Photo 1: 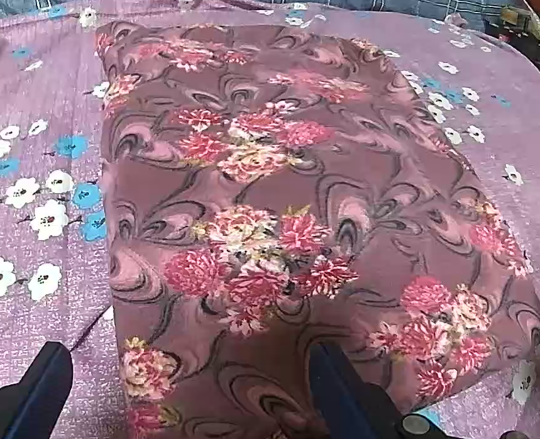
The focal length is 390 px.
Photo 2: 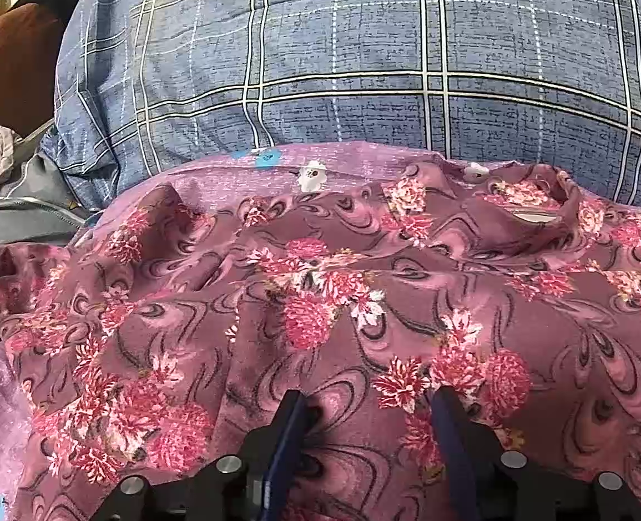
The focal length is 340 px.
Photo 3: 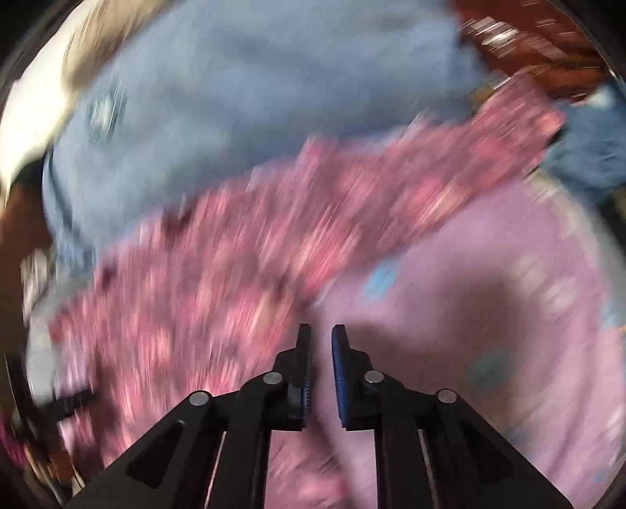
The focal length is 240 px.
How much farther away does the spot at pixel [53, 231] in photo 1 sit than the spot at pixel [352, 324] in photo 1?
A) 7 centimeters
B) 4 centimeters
B)
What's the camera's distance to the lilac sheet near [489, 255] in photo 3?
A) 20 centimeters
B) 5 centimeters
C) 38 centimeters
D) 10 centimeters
D)
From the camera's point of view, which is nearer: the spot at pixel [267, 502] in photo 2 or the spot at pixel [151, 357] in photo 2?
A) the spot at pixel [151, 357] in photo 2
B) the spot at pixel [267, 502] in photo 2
B)
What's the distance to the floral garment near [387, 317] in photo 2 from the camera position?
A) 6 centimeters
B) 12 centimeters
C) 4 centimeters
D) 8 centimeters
B)
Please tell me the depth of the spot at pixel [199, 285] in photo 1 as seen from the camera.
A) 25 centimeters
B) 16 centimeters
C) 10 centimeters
B)
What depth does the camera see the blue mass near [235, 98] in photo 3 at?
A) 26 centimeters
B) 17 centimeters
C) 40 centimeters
A)
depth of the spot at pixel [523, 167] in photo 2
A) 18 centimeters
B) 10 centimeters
A)
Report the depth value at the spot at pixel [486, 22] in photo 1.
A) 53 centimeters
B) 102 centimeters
A)
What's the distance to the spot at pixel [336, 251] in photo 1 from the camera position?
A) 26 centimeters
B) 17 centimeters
B)
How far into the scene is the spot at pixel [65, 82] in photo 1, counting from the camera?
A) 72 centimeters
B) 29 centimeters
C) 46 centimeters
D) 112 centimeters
B)
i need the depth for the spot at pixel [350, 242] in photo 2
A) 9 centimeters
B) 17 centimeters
B)
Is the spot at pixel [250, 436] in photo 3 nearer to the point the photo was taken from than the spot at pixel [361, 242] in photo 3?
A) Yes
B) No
A)
